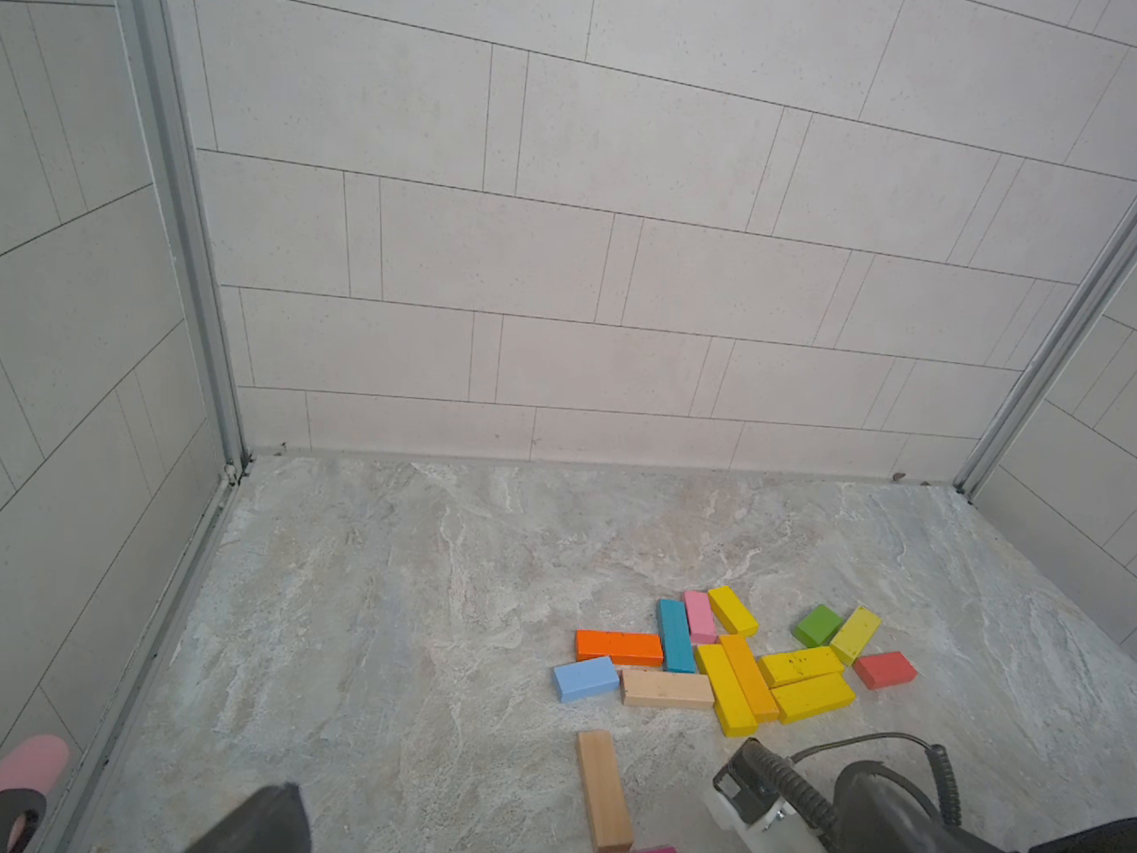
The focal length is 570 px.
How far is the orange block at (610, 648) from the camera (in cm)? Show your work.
Physical size ≈ 9.0 cm
Edges: (575, 646), (663, 651)
Size in the image = √((663 − 575)² + (651 − 646)²) = 88 px
Depth = focal length × physical size ÷ size in the image = 570 × 9.0 ÷ 88 = 58.3 cm
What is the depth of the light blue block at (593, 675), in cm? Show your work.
Physical size ≈ 6.0 cm
Edges: (556, 686), (616, 670)
Size in the image = √((616 − 556)² + (686 − 670)²) = 62 px
Depth = focal length × physical size ÷ size in the image = 570 × 6.0 ÷ 62 = 55.2 cm
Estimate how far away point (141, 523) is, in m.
0.535
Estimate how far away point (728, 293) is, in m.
0.745
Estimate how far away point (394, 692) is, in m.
0.497
